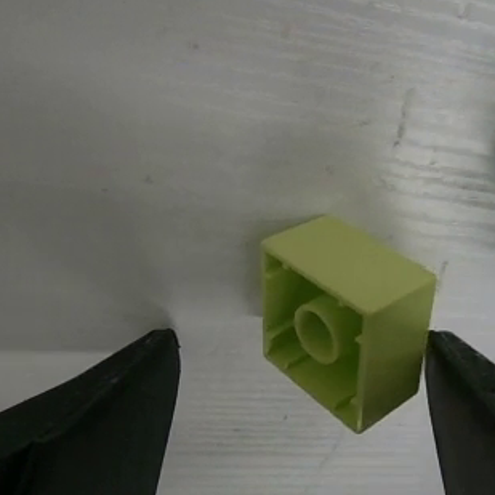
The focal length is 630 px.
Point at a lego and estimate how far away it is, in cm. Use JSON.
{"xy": [346, 303], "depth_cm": 11.5}
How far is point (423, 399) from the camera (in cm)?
17.7
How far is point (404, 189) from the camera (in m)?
0.137
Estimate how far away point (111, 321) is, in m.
0.145
